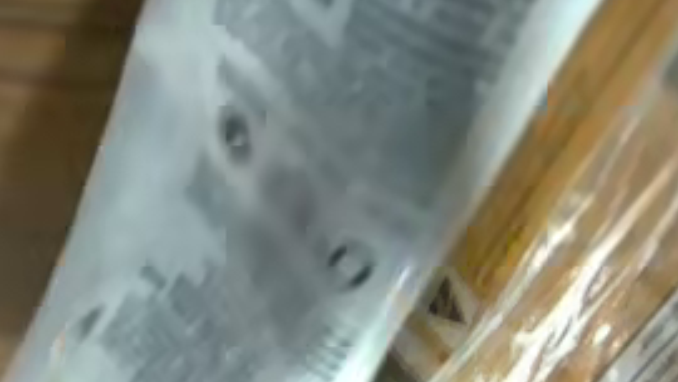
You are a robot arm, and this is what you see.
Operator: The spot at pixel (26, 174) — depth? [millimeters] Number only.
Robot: 151
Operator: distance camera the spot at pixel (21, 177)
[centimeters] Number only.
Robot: 15.1
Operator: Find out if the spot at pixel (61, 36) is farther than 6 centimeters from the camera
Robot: Yes
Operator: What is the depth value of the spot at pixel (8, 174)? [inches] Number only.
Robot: 5.9
